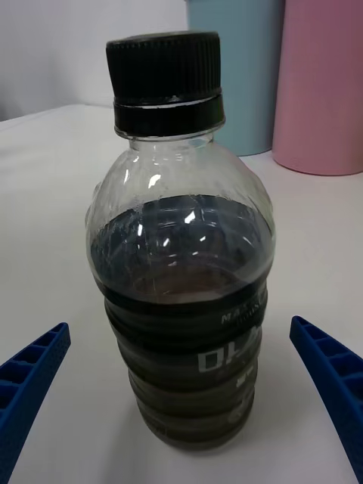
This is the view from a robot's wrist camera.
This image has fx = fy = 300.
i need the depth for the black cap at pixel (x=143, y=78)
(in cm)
about 7.2 cm

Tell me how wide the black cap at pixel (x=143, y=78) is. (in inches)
about 1.1 in

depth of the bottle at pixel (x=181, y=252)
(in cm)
about 8.7 cm

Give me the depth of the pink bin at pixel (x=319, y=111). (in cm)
about 38.0 cm

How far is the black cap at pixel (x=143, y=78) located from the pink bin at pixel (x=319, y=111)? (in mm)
about 385 mm

